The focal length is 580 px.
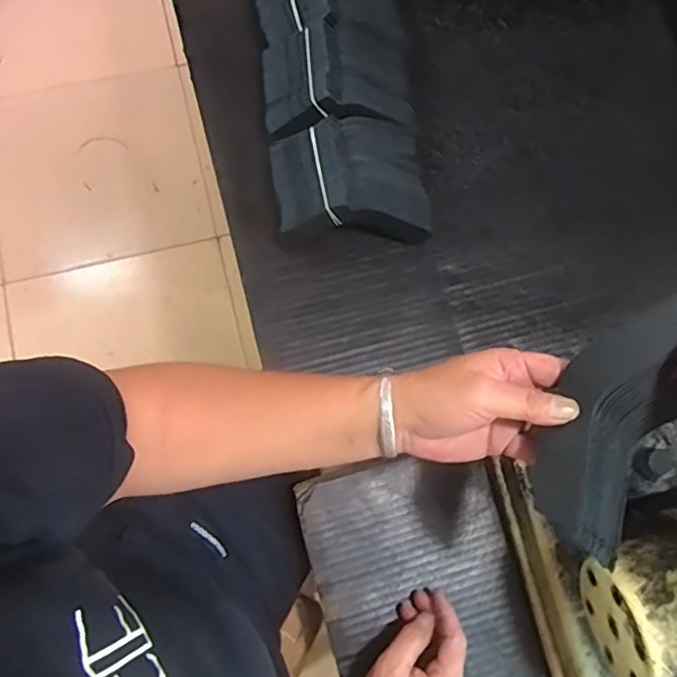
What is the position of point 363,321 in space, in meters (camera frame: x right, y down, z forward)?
(0.025, -0.017, 0.583)

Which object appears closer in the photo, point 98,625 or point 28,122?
point 98,625

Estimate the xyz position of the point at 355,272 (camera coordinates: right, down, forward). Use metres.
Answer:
(0.017, -0.068, 0.601)

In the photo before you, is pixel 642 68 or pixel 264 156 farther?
pixel 642 68

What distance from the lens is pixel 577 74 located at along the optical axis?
665 mm

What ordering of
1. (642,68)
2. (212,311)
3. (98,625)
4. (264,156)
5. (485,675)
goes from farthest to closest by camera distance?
(212,311) → (642,68) → (264,156) → (485,675) → (98,625)

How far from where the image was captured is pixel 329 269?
0.599 meters

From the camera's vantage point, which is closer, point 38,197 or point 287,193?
point 287,193

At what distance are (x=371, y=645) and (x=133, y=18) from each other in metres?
1.562

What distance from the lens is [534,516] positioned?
0.492 meters

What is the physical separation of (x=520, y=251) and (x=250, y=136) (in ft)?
1.022

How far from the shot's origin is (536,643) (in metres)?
0.514

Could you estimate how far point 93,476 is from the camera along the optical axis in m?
0.338

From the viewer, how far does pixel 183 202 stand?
4.582 ft

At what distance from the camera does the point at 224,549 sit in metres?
0.508

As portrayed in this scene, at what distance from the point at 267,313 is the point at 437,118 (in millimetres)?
284

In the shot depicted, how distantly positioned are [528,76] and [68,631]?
26.67 inches

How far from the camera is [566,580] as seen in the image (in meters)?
0.476

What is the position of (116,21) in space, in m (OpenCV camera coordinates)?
(-0.567, -0.809, 1.482)

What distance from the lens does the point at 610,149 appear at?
25.11 inches

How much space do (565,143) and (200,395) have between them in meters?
0.502

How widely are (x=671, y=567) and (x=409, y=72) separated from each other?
524 millimetres

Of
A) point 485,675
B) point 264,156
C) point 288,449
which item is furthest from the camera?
point 264,156
